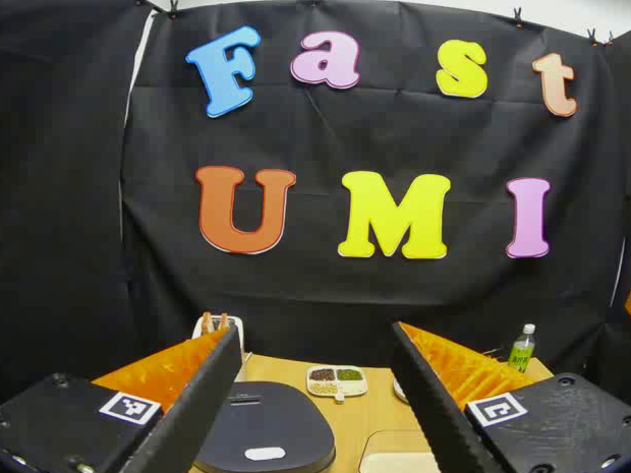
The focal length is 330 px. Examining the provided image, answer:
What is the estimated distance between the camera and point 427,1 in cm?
87.3

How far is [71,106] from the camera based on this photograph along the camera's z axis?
66.6cm

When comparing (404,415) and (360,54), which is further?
(360,54)

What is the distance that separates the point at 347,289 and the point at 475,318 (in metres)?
0.43

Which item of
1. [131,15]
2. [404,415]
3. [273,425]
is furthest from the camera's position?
[131,15]

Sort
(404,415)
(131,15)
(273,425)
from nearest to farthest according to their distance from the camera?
(273,425) < (404,415) < (131,15)

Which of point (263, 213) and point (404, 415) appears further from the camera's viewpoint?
point (263, 213)

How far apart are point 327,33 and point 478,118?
22.77 inches

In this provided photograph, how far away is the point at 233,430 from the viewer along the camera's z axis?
0.36m

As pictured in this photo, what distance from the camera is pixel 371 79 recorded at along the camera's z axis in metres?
0.86

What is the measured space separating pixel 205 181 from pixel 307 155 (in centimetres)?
32.6

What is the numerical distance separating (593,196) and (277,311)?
1.10m

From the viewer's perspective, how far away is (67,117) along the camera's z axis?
66.5 cm

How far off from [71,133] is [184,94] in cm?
40.1

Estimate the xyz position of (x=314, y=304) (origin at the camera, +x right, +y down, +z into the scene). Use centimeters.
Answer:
(-0.3, 23.4, 95.9)

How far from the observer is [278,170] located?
36.27 inches

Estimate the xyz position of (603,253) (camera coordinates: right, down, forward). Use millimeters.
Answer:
(924, 113, 751)

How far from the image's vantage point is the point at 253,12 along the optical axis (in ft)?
2.76

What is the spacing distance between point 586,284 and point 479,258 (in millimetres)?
410

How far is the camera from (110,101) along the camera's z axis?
0.79 metres

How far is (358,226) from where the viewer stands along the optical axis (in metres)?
0.93

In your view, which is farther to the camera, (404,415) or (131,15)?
(131,15)

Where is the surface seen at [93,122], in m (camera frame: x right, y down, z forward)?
(-0.679, -0.356, 0.756)
